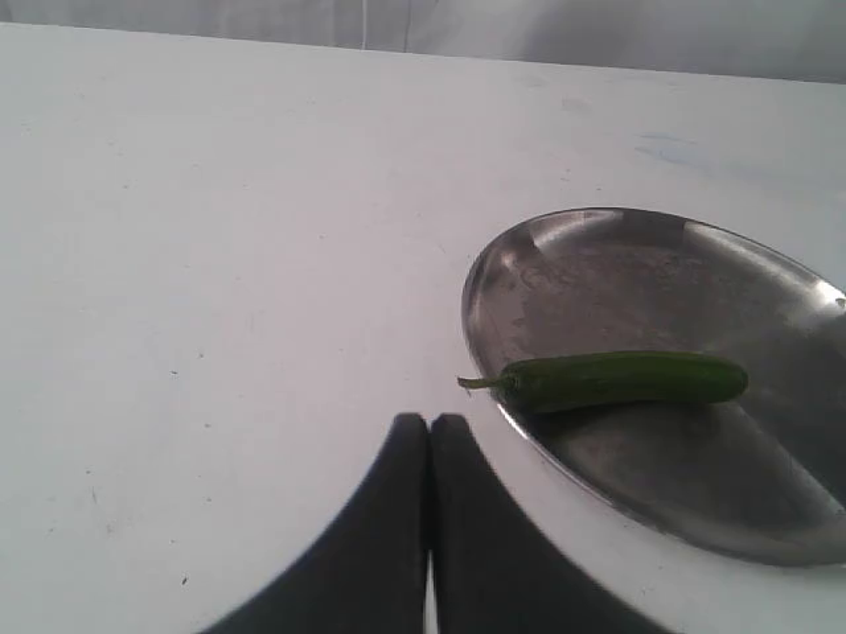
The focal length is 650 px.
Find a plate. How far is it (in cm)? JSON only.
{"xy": [793, 514], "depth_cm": 27.7}
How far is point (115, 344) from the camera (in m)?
0.298
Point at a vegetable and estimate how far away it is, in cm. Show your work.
Position in the image: (621, 381)
Endpoints: (470, 389), (744, 372)
Size in pixels = sqrt((744 - 470)**2 + (389 - 372)**2) = 275 px
Actual size ~ 13.3 cm
Distance = focal length * actual size / size in pixels = 650 * 13.3 / 275 = 31.4 cm
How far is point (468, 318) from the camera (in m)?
0.348
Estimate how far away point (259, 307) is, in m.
0.333
